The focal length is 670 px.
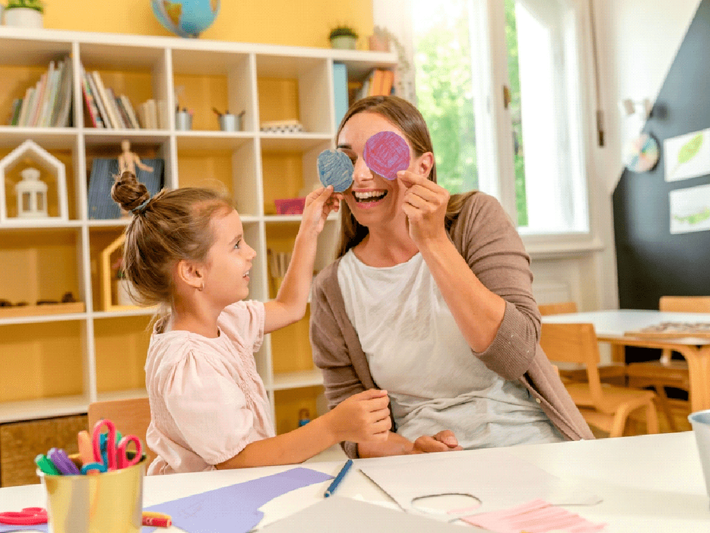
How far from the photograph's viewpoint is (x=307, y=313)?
367 cm

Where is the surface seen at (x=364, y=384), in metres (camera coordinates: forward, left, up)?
(1.57, -0.02, -0.28)

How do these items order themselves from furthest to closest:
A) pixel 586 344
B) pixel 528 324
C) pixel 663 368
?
pixel 663 368 → pixel 586 344 → pixel 528 324

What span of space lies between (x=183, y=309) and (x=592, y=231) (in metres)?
4.08

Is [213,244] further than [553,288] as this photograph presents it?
No

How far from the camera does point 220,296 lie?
4.55 feet

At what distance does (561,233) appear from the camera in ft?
15.7

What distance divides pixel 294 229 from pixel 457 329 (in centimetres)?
245

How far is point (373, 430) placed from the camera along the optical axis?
1.04 m

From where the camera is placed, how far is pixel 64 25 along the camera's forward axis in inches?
136

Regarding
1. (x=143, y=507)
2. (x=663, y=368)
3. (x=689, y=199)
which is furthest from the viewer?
(x=689, y=199)

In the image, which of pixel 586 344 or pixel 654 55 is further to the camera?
pixel 654 55

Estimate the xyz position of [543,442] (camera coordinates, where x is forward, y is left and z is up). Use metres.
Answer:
(1.39, -0.39, -0.36)

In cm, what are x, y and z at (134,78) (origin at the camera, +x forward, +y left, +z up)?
(356, 118, 100)

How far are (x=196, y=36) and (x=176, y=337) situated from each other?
103 inches

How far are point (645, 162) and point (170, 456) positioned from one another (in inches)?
164

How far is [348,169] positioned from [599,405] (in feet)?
6.51

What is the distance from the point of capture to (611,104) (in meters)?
4.86

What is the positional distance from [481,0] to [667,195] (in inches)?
70.1

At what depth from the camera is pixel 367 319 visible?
61.6 inches

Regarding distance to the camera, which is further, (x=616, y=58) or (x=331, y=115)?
(x=616, y=58)

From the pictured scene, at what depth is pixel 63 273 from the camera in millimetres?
3408

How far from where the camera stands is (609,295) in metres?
4.89
